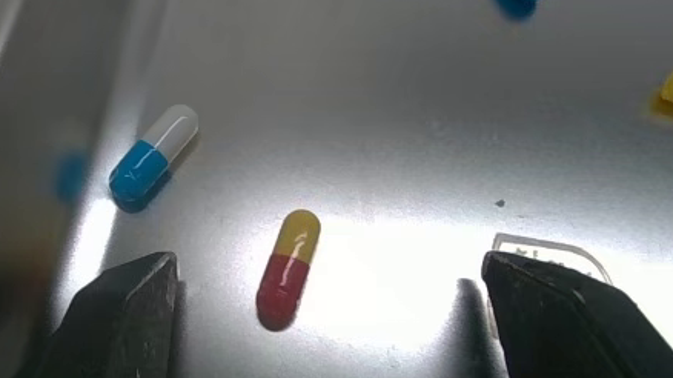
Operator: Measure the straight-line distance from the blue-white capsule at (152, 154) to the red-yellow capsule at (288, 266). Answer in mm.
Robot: roughly 34 mm
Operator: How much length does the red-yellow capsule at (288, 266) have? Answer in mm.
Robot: roughly 23 mm
